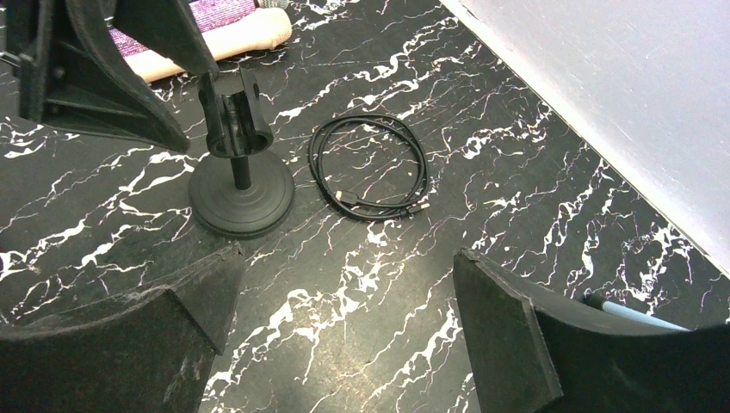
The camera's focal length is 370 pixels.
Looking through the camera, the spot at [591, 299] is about 0.46 metres away.
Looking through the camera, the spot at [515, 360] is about 0.09 metres away.
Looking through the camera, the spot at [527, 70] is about 0.61 metres away.
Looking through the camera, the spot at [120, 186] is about 0.39 metres away.
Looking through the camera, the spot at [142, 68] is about 0.42 metres away.
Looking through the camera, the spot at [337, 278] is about 0.41 metres away.
